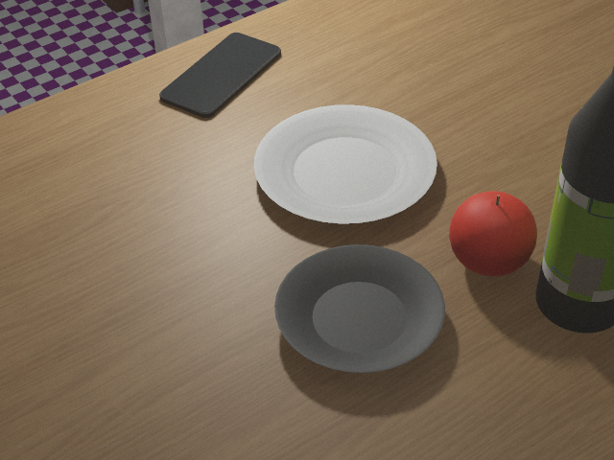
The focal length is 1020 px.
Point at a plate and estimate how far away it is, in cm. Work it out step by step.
Position in the image: (360, 309)
Edge pixels: (274, 308), (444, 308)
Apparent size = 444 − 274 = 170 px
Actual size ≈ 14.5 cm
Distance from the camera = focal length × actual size ÷ apparent size = 1020 × 14.5 ÷ 170 = 87.0 cm
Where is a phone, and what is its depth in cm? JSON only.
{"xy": [220, 75], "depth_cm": 113.6}
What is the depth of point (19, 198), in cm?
100.8
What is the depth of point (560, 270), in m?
0.836
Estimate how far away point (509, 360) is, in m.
0.850
